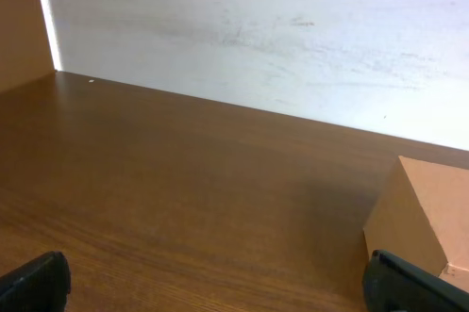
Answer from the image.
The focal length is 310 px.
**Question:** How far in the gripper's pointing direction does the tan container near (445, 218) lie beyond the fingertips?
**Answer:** 0.111 metres from the fingertips.

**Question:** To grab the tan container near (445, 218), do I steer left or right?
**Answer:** Should be right.

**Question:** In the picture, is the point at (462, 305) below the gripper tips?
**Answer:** Yes.

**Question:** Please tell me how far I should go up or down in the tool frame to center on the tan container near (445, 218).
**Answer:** You'd move 0.067 metres down.

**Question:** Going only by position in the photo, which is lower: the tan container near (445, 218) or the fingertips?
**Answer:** In the photo, the fingertips appear lower than the tan container near (445, 218).

